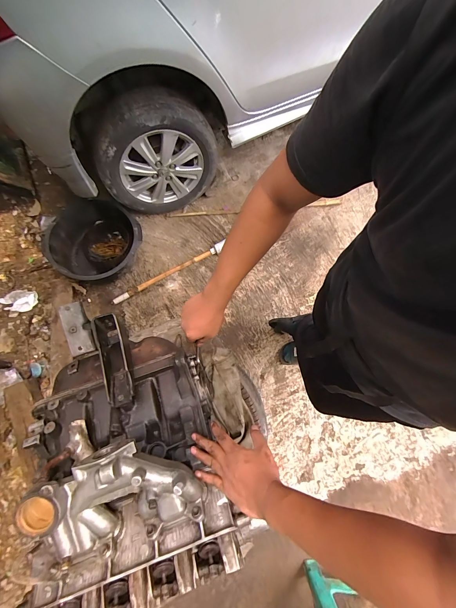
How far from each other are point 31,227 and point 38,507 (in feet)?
4.976

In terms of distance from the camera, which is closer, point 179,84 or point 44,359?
point 179,84

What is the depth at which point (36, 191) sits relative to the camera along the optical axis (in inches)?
59.05

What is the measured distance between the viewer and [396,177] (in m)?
0.211

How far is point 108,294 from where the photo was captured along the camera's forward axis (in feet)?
4.536

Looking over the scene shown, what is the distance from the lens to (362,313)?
12.86 inches

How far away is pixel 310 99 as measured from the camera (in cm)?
118.3

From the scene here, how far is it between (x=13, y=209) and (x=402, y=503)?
92.38 inches

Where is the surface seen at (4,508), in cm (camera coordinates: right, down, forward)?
(-91.3, 83.4, 108.0)

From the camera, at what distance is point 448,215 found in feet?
0.580

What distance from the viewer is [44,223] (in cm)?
143.8

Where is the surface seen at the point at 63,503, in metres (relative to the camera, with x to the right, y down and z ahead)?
(-0.238, 0.287, 0.382)

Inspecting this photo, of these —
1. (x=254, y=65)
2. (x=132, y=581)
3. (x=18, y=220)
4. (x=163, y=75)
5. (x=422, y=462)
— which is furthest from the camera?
(x=18, y=220)

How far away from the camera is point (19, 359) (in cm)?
124.4

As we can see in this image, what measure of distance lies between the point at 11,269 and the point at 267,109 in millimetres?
1481

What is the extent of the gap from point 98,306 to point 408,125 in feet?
4.608

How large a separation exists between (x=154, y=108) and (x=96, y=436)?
3.690ft

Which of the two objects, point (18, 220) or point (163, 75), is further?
point (18, 220)

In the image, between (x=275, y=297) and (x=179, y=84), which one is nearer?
(x=179, y=84)

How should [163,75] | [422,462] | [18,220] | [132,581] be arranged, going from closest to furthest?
[132,581] < [163,75] < [422,462] < [18,220]

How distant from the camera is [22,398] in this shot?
1136 mm

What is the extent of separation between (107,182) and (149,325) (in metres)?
0.695

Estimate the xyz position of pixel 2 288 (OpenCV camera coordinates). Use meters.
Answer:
(-1.133, -0.080, 1.328)
